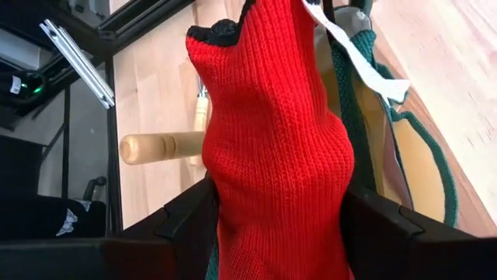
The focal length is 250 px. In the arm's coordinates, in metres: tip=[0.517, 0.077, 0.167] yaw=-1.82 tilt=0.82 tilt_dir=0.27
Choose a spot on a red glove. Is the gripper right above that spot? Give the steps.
Red glove: at (278, 155)
Where the gripper would land: (278, 183)
Error right in the picture ≈ 0.014 m
Error up in the picture ≈ 0.002 m
Picture right, in the arm's axes = (cos(yaw), sin(yaw)) = (cos(-1.82), sin(-1.82)) = (-0.247, -0.969)
Picture up, in the arm's axes = (-sin(yaw), cos(yaw)) = (0.969, -0.247)
Move = error right × picture right + error up × picture up = 0.014 × (-0.247, -0.969) + 0.002 × (0.969, -0.247) = (-0.002, -0.014) m
Target = tip + move = (0.517, 0.077) + (-0.002, -0.014) = (0.515, 0.063) m
Length of the move = √((-0.002)² + (-0.014)²) = 0.014 m
Lined up (within 0.02 m)? 0.014 < 0.02, so yes
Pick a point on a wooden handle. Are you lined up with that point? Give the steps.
Wooden handle: at (144, 148)
Where the gripper would land: (278, 183)
Error right in the picture ≈ -0.074 m
Error up in the picture ≈ 0.022 m
Picture right, in the arm's axes = (cos(yaw), sin(yaw)) = (cos(-1.82), sin(-1.82)) = (-0.247, -0.969)
Picture up, in the arm's axes = (-sin(yaw), cos(yaw)) = (0.969, -0.247)
Move = error right × picture right + error up × picture up = -0.074 × (-0.247, -0.969) + 0.022 × (0.969, -0.247) = (0.040, 0.066) m
Target = tip + move = (0.517, 0.077) + (0.040, 0.066) = (0.557, 0.143) m
Length of the move = √(0.040² + 0.066²) = 0.077 m
Lined up (within 0.02 m)? 0.077 ≥ 0.02, so no
